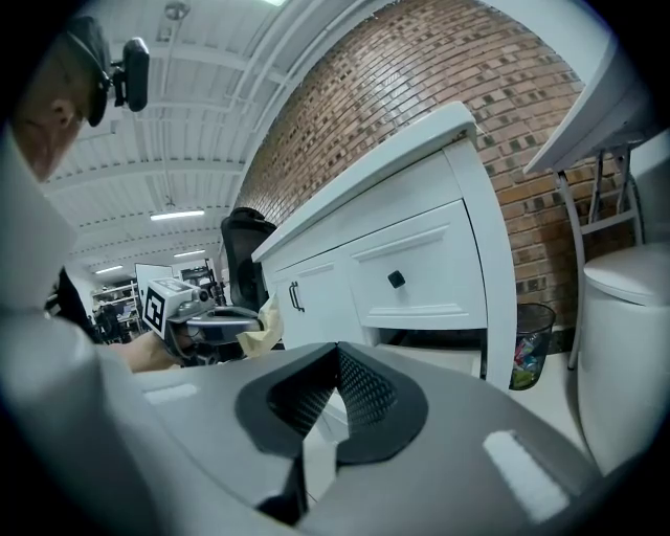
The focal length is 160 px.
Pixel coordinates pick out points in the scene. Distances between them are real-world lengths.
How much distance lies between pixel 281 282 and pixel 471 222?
0.708 metres

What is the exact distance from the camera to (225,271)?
3.529 metres

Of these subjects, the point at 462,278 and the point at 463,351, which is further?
the point at 463,351

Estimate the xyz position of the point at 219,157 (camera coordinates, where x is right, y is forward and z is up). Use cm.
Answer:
(-196.8, 197.7, 182.8)

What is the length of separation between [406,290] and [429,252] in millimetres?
89

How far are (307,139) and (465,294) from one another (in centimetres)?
142.8

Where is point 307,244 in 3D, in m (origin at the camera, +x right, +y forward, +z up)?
(-0.096, 0.509, 0.072)

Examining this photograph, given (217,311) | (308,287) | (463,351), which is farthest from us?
(308,287)

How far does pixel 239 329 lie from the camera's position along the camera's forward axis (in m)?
0.179

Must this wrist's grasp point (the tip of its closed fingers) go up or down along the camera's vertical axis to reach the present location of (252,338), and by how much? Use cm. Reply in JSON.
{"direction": "down", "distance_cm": 3.5}

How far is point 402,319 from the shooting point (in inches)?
12.26

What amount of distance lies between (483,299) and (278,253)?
0.689 meters

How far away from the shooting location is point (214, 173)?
2261mm

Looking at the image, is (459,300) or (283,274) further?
(283,274)

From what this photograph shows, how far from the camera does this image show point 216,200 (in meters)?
3.057

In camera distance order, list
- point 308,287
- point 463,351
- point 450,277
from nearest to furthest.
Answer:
point 450,277 → point 463,351 → point 308,287

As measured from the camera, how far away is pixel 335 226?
407 mm

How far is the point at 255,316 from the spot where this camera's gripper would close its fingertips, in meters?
0.142

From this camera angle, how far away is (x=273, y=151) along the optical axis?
1461 mm

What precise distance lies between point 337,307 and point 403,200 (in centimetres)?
33.2

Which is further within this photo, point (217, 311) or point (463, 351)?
point (463, 351)

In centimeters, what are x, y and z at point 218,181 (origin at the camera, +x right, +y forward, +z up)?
(-237.0, 250.7, 169.9)

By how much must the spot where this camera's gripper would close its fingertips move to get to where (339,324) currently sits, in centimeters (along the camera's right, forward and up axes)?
(1.6, 36.0, -12.3)

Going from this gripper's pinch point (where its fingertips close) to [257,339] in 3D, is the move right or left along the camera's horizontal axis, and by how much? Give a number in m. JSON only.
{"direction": "left", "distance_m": 0.090}

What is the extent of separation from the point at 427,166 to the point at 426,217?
8.9 centimetres

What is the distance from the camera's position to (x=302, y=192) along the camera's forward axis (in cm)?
122.0

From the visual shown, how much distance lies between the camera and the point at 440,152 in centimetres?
20.2
